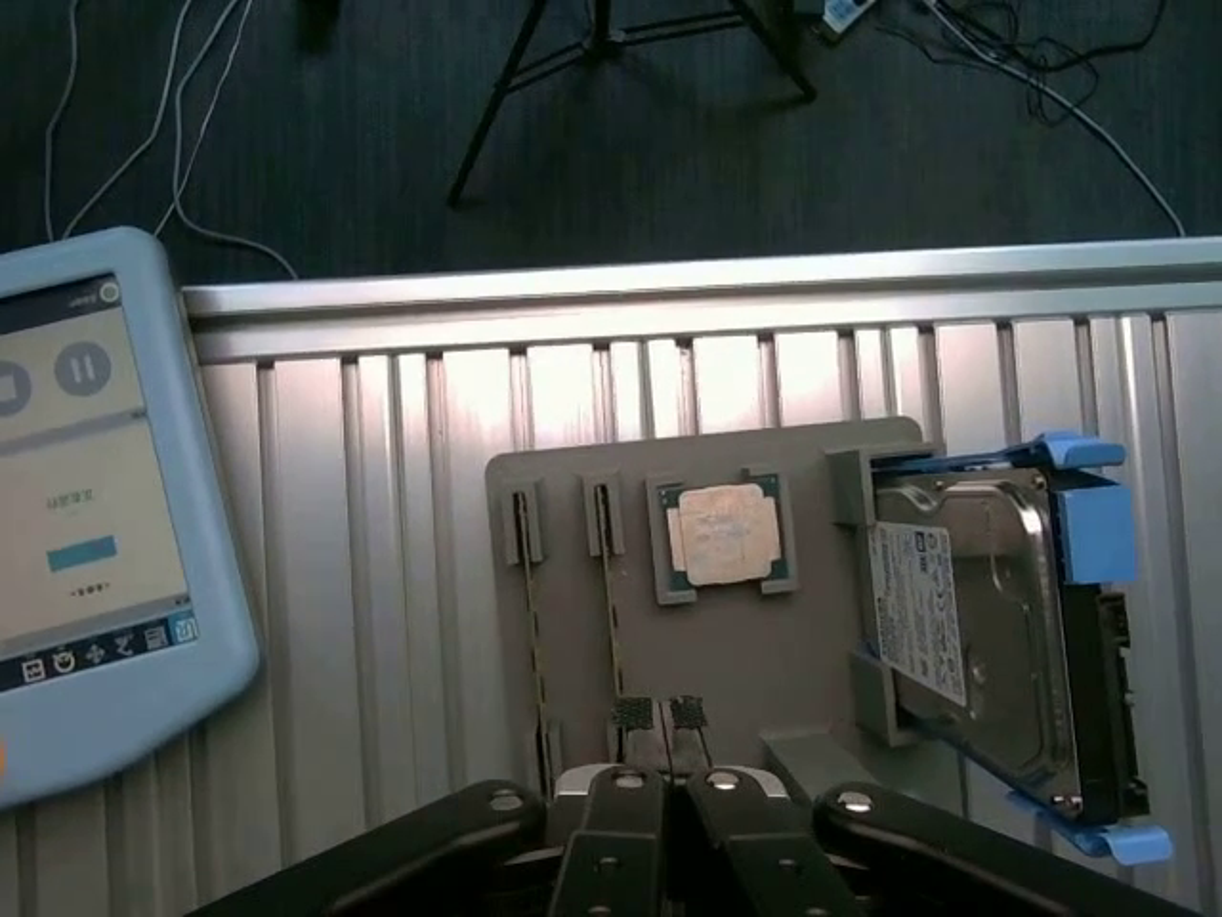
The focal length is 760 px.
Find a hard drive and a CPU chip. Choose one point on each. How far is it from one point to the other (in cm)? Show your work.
Hard drive: at (957, 621), depth ≈ 25.6 cm
CPU chip: at (720, 533), depth ≈ 33.7 cm
Difference in the image plane ≈ 7.3 cm
Depth difference = 33.7 − 25.6 = 8.1 cm
Total distance = √(difference in the image plane² + depth difference²) = √(7.3² + 8.1²) = 10.9 cm
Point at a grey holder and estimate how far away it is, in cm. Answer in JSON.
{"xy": [764, 650], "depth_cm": 34.8}
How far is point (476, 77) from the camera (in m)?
1.206
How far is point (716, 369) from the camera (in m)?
0.363
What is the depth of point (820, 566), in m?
0.351
